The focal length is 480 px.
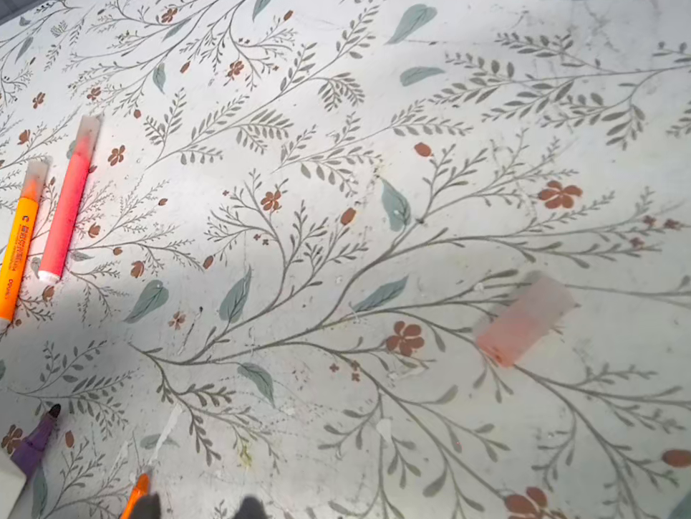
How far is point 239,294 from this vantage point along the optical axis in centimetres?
26.7

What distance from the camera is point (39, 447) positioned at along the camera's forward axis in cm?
24.6

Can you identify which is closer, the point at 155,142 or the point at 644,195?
the point at 644,195

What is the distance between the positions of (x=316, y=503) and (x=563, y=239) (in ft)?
0.50

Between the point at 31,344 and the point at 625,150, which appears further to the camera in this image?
the point at 31,344

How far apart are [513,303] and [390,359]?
55mm

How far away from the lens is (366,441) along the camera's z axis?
0.740ft

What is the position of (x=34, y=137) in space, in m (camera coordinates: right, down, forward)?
(-0.274, -0.102, 0.370)

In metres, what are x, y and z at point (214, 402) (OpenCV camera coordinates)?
(-0.069, 0.070, 0.245)

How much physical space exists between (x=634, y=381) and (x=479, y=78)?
15.2 centimetres

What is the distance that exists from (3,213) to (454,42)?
353mm

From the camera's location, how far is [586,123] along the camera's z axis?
26.3 cm

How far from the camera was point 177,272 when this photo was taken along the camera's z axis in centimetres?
28.1

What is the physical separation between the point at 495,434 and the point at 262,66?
249 mm

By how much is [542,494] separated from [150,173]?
271mm

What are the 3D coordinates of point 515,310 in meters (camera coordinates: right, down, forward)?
(0.065, 0.020, 0.229)

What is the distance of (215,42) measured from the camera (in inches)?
13.93

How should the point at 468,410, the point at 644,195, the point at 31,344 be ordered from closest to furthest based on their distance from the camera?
the point at 468,410, the point at 644,195, the point at 31,344

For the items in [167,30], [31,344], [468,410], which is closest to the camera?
[468,410]

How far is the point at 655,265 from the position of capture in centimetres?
23.3

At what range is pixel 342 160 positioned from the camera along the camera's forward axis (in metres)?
0.28

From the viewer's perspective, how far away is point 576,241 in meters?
0.24
